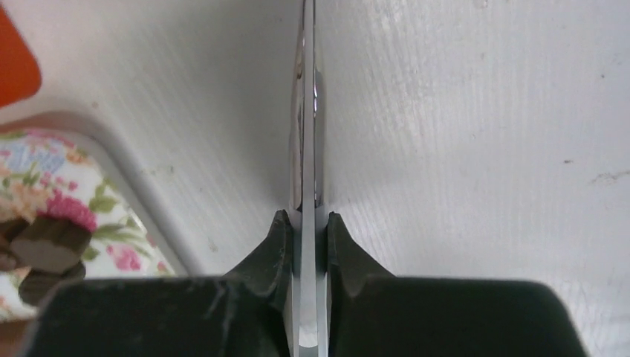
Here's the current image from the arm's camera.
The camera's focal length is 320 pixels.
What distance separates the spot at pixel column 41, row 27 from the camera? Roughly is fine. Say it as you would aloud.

Twelve centimetres.

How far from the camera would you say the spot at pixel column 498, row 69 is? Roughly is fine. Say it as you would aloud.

Twelve centimetres.

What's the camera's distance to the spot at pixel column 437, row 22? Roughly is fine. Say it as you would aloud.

Twelve centimetres.

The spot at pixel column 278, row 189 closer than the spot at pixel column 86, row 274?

Yes.

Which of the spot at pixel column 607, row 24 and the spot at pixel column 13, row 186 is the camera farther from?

The spot at pixel column 13, row 186.

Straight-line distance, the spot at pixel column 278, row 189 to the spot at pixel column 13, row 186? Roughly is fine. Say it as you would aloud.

Thirteen centimetres.

